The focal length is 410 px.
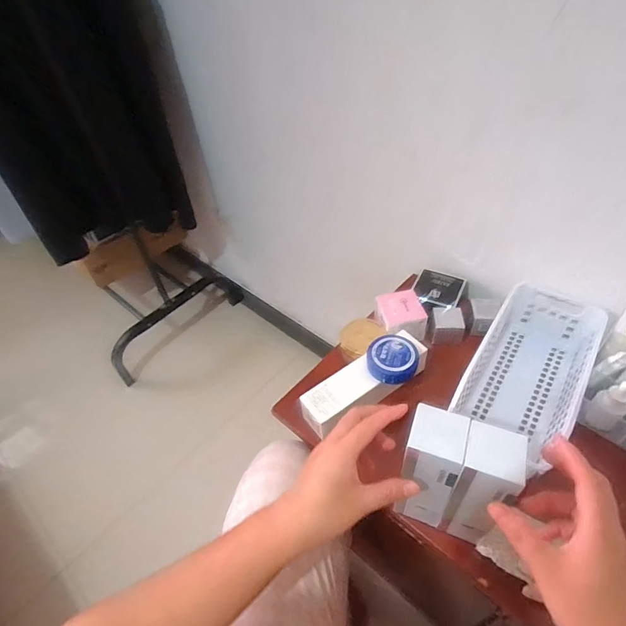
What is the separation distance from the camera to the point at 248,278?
4.093 feet

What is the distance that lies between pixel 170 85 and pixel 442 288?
2.321 feet

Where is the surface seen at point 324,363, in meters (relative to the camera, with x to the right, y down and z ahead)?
(0.018, 0.077, 0.632)

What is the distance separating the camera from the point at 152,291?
4.576 ft

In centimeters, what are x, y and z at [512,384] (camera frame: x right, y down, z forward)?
(27.9, 10.0, 57.4)

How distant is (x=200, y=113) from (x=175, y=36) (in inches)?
6.06

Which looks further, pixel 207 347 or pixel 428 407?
pixel 207 347

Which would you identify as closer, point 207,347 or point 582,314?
point 582,314

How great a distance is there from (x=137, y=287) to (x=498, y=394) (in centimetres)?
114.6

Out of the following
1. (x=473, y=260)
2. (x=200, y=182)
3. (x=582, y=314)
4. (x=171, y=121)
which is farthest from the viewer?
(x=200, y=182)

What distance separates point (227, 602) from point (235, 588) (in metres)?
0.014

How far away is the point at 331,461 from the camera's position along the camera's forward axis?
1.221 feet

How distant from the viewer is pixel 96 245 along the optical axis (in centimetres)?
109.6

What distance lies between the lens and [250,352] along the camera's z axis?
4.353 feet

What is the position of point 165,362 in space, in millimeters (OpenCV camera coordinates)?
(-456, 153, 1263)

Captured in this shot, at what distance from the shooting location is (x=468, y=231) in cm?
64.1

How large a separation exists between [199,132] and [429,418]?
875 mm

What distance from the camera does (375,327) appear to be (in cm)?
61.8

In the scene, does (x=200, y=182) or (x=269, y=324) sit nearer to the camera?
(x=200, y=182)

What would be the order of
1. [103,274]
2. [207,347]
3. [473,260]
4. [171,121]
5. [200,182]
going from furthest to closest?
[207,347], [103,274], [200,182], [171,121], [473,260]

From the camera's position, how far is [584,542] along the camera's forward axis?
295mm

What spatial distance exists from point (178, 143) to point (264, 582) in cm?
90.0

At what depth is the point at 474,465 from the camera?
13.64 inches
